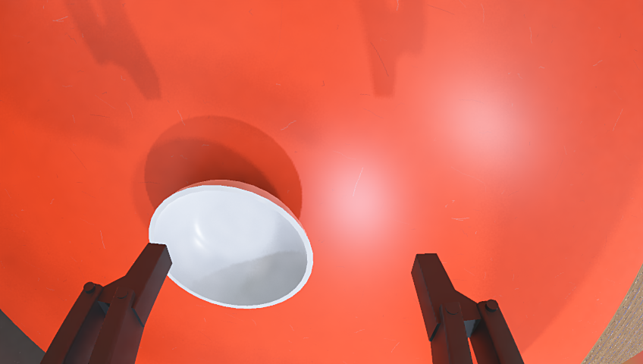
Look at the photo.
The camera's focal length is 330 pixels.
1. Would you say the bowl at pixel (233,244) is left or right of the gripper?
Left, I think.
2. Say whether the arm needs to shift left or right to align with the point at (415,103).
I'm going with right.
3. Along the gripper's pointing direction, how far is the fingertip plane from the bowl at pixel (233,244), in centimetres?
Looks like 6.2cm.
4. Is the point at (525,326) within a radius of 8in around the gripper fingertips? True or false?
False.
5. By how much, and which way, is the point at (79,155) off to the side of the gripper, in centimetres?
14.0cm left, roughly.
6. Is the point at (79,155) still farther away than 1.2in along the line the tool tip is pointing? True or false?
True.
